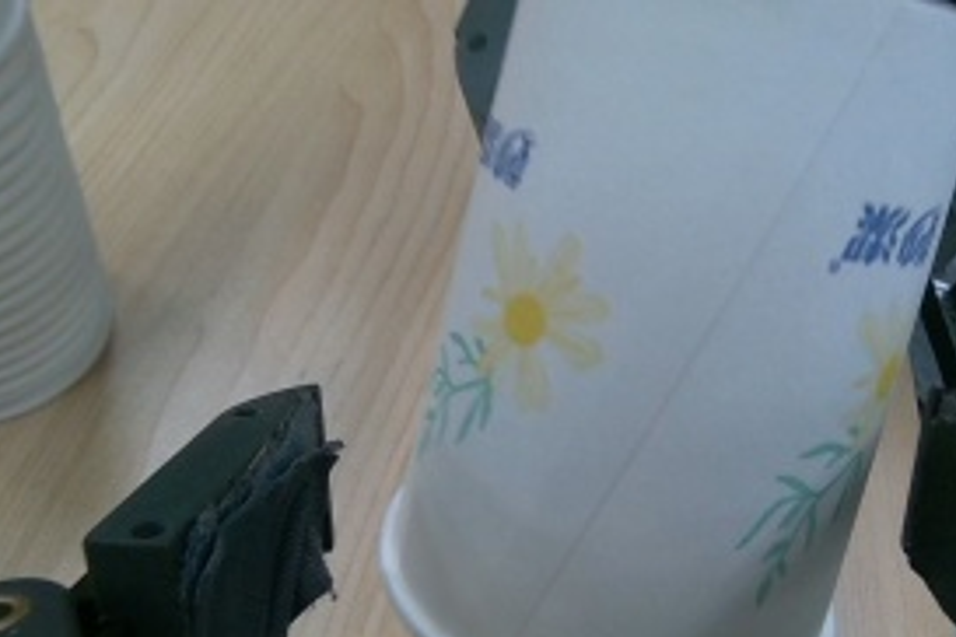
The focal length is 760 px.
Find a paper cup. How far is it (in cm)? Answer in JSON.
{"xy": [726, 145], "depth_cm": 7.5}
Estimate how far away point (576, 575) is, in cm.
9.4
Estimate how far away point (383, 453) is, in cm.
22.5
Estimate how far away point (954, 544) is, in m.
0.087
